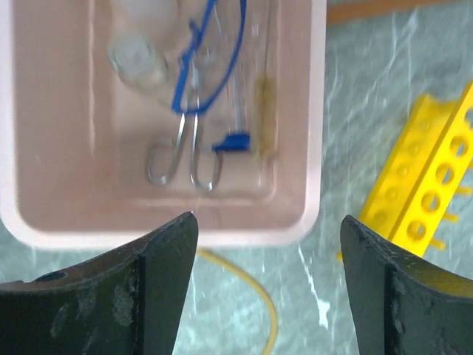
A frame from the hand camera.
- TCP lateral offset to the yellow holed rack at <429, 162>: Right: 153 millimetres
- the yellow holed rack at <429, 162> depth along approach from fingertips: 135 millimetres
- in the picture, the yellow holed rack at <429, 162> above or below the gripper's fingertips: Above
